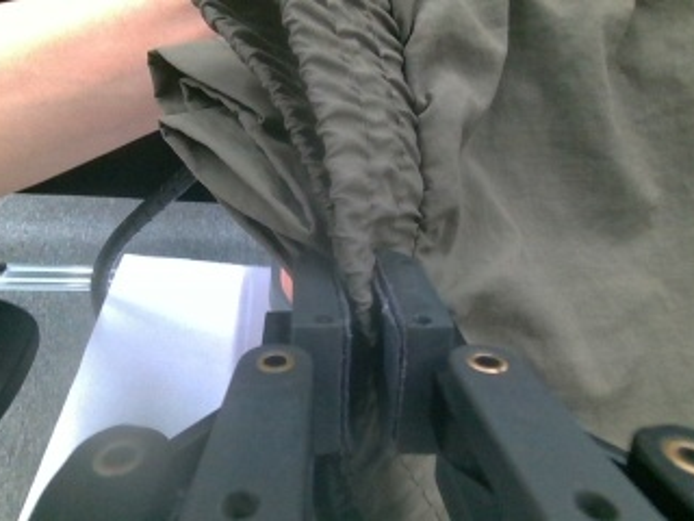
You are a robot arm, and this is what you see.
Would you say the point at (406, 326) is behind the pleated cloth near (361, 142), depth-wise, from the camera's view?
no
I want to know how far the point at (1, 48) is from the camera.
18.8 centimeters
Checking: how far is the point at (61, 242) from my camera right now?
129.6 centimeters
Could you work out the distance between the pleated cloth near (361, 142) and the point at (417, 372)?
5.3 centimeters
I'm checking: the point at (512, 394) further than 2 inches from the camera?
yes
